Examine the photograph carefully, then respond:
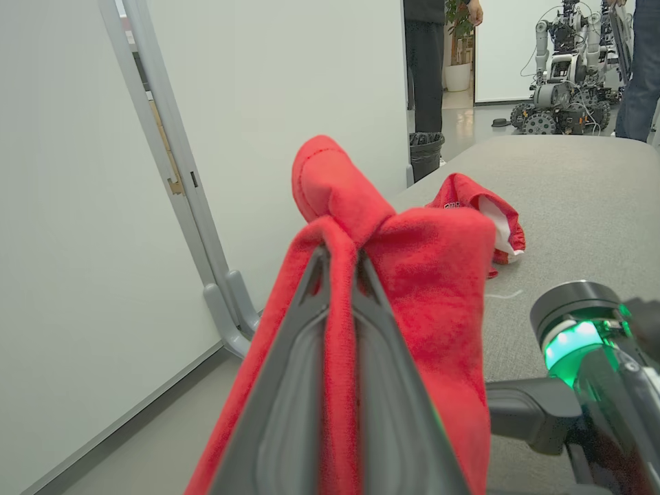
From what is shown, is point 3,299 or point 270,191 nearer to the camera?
point 3,299

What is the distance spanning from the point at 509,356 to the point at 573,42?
9.014 ft

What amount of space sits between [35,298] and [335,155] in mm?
664

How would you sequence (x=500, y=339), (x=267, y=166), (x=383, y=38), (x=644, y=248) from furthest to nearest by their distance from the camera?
(x=383, y=38) > (x=267, y=166) > (x=644, y=248) > (x=500, y=339)

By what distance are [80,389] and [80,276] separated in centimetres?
21.9

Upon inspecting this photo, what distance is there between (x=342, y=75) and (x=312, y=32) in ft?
0.522

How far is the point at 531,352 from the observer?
1.186ft

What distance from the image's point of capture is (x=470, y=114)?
3571 millimetres

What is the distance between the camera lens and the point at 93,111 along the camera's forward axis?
558 mm

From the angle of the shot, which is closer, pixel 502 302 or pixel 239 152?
pixel 502 302

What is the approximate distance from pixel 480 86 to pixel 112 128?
419.2cm

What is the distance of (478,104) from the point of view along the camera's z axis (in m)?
3.931

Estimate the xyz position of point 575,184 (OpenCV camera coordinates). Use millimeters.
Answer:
(512, -131, 688)

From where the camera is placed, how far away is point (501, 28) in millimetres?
3420

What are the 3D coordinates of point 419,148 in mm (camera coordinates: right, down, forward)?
(385, -422, 1427)

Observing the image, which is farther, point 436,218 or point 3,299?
point 3,299

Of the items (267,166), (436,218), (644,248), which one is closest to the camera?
(436,218)

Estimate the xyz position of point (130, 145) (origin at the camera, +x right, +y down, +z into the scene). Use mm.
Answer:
(-371, -191, 617)

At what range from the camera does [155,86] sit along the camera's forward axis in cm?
62.8

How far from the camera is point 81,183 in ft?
1.861

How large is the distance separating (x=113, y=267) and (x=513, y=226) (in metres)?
0.679

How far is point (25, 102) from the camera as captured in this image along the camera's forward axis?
486 mm

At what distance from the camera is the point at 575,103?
7.079ft
